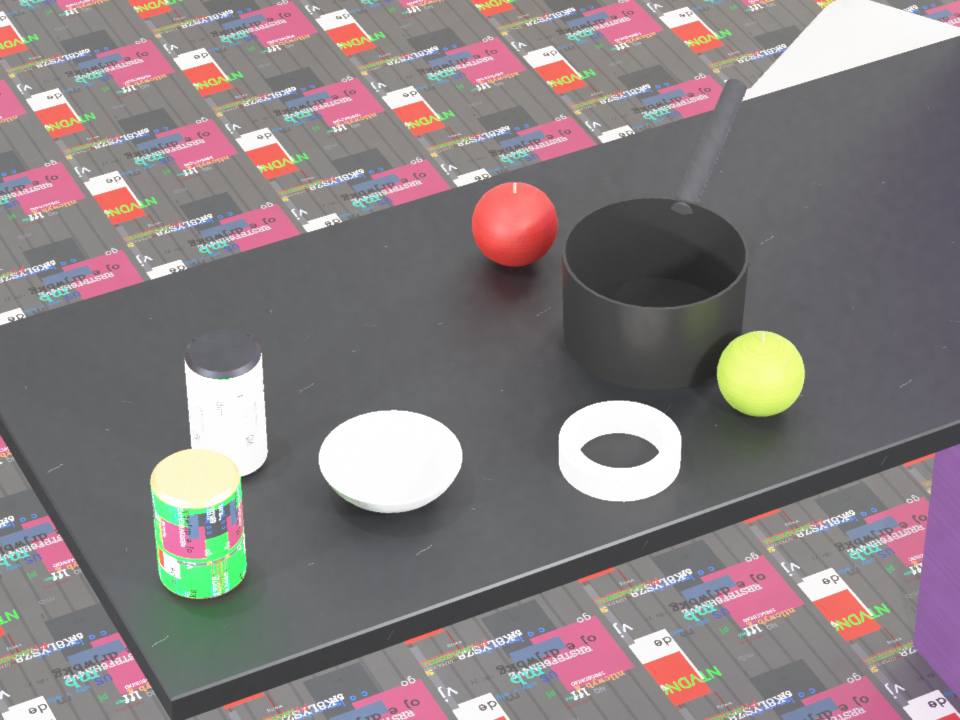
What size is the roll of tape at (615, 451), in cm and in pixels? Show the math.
Physical span ≈ 10.6 cm
Endpoints: (559, 451), (680, 451)
Span in the image = 680 - 559 = 121 px
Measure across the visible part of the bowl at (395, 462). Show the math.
Physical span ≈ 12.3 cm
Endpoints: (319, 462), (460, 462)
Span in the image = 460 - 319 = 141 px
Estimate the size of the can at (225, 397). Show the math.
Physical span ≈ 11.3 cm
Endpoints: (220, 330), (231, 459)
Span in the image = sqrt((231 - 220)^2 + (459 - 330)^2) = 129 px
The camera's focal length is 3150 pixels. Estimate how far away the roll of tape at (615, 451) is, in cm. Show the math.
Distance from the camera = focal length * physical span / span in the image = 3150 * 10.6 / 121 = 276.0 cm
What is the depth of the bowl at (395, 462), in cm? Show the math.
Distance from the camera = focal length * physical span / span in the image = 3150 * 12.3 / 141 = 274.8 cm
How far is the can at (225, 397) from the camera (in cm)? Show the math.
Distance from the camera = focal length * physical span / span in the image = 3150 * 11.3 / 129 = 275.9 cm
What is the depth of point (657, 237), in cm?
294.8
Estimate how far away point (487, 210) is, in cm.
295.9
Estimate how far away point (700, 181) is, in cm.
293.7
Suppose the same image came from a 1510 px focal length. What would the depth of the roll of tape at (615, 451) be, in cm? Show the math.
Distance from the camera = focal length * physical span / span in the image = 1510 * 10.6 / 121 = 132.3 cm
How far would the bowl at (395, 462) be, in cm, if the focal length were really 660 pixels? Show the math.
Distance from the camera = focal length * physical span / span in the image = 660 * 12.3 / 141 = 57.6 cm
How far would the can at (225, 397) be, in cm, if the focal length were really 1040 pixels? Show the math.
Distance from the camera = focal length * physical span / span in the image = 1040 * 11.3 / 129 = 91.1 cm
